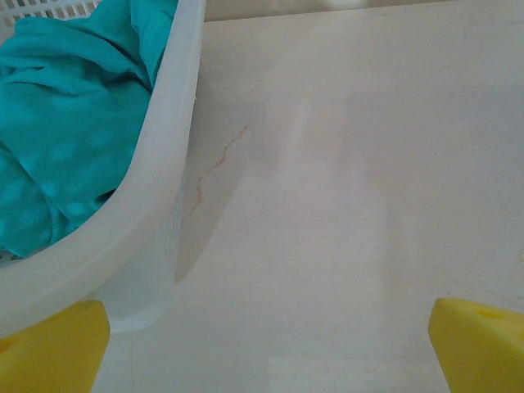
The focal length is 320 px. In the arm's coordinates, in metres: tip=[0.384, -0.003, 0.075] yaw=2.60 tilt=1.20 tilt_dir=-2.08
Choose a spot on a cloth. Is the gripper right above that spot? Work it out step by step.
Cloth: pixel (77, 78)
Spot straight below the gripper: (280, 373)
Error right in the image: about -0.106 m
Error up in the image: about 0.136 m
Image right, in the arm's axes = (cos(yaw), sin(yaw)) = (cos(2.60), sin(2.60)) = (-0.857, 0.516)
Image up, in the arm's axes = (-sin(yaw), cos(yaw)) = (-0.516, -0.857)
Move = error right * image right + error up * image up = -0.106 * (-0.857, 0.516) + 0.136 * (-0.516, -0.857) = (0.021, -0.171) m
Target = tip + move = (0.384, -0.003) + (0.021, -0.171) = (0.405, -0.174) m
Length of the move = sqrt(0.021^2 + (-0.171)^2) = 0.172 m
Lined up (within 0.02 m)? 0.172 >= 0.02, so no
